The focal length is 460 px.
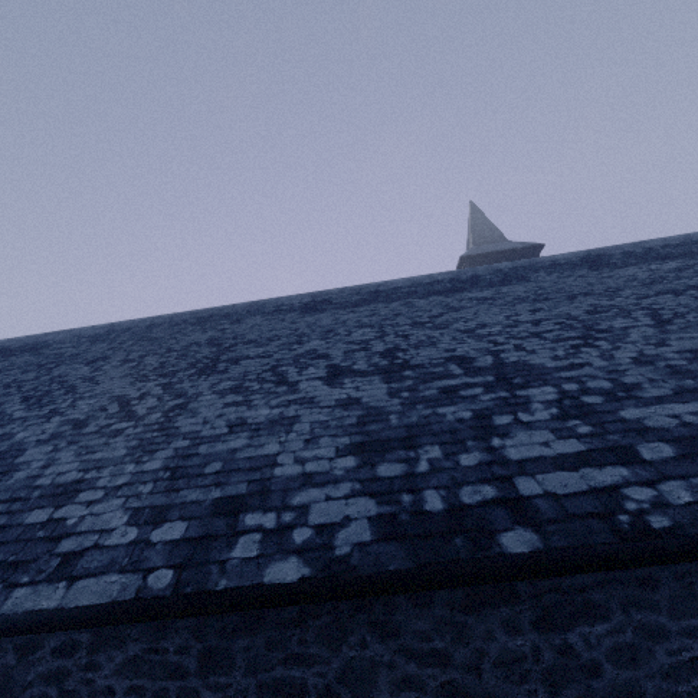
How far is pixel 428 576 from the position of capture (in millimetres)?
3883

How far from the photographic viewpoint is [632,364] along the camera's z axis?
261 inches

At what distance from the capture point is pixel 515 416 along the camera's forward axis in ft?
18.9

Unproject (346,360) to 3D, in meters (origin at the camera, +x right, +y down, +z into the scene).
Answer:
(-0.07, 0.20, 8.12)

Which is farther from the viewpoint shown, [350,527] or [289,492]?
[289,492]

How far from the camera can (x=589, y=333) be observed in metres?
7.89

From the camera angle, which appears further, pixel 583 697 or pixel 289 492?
pixel 289 492

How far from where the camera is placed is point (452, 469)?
501 centimetres

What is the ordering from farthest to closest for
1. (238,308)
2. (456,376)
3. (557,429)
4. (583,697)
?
(238,308)
(456,376)
(557,429)
(583,697)

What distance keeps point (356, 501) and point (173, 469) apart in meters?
2.45

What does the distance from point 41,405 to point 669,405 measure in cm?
957

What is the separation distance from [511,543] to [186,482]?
141 inches

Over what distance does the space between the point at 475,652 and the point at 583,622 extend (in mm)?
903

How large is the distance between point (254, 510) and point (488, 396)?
3.38m

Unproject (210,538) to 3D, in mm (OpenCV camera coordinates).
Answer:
(-1378, 1881, 4554)

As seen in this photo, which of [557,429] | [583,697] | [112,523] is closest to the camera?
[583,697]

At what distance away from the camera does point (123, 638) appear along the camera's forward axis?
405 centimetres

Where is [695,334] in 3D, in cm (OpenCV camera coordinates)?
(529, -23, 731)

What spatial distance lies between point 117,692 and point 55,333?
1104 cm

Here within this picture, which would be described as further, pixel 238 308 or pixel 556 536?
pixel 238 308

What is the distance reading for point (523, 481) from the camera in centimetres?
471

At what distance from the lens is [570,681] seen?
3.75m

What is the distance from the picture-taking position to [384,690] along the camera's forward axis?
3.80m
